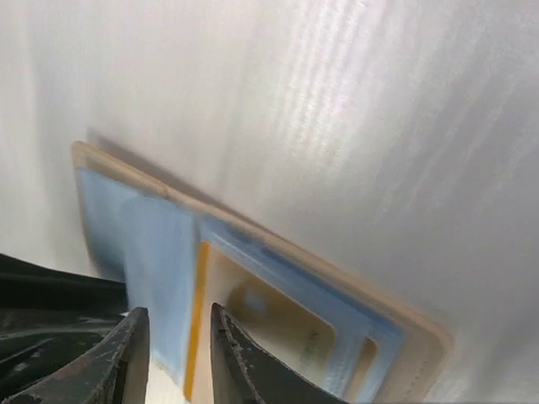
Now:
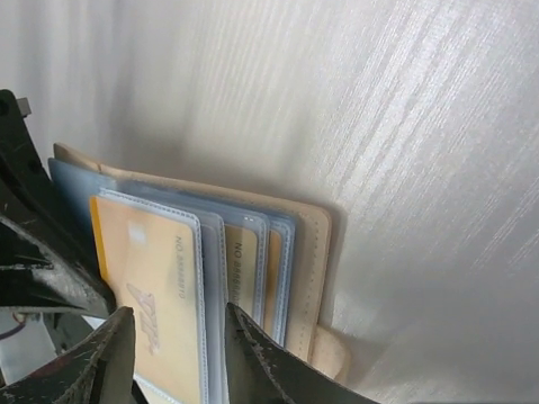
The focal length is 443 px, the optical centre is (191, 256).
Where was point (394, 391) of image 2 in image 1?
out of view
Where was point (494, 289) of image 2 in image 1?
out of view
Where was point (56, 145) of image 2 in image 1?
moved
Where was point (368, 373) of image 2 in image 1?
out of view
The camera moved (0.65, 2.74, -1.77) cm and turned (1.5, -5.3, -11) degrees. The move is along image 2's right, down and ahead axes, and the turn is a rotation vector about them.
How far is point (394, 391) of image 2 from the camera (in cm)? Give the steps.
In image 1: out of view, so can't triangulate
Depth by eye ≈ 13.0 cm
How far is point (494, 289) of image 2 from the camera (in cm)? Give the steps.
In image 1: out of view, so can't triangulate
Depth by eye ≈ 10.2 cm
